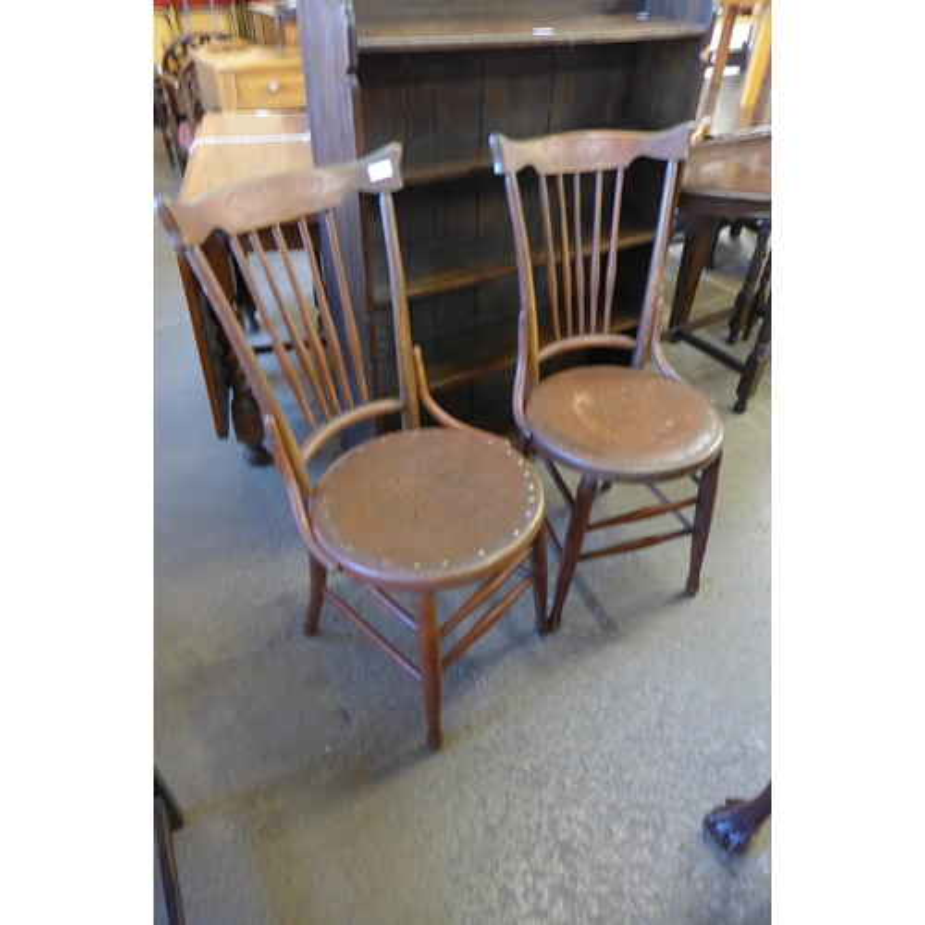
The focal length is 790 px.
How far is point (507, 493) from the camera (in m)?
1.273
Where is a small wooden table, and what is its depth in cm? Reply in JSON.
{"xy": [204, 176], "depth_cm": 172.2}
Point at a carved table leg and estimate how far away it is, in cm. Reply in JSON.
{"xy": [232, 365], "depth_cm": 170.8}
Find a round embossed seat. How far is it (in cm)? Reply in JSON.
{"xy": [428, 507], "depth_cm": 124.5}
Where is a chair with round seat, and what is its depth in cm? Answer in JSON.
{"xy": [385, 481], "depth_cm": 129.5}
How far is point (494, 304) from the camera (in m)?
1.899
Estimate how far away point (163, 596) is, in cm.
164.7
